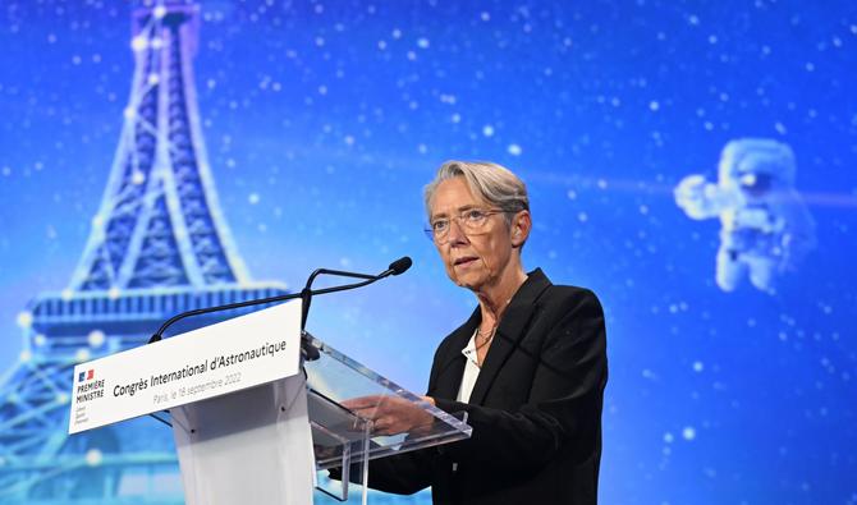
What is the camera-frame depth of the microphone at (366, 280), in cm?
617.1
